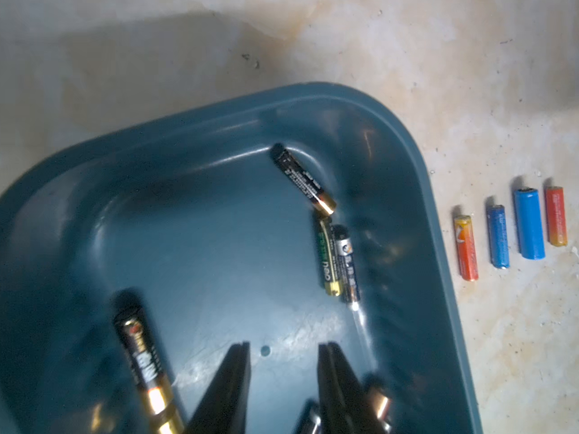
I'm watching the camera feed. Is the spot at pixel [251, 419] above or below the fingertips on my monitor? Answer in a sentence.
The spot at pixel [251, 419] appears below the fingertips in the image.
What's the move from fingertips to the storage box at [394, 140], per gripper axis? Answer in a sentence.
The displacement from the fingertips to the storage box at [394, 140] in the end-effector frame is 0.038 m to the right, 0.052 m up and 0.045 m forward.
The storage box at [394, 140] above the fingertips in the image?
Yes.
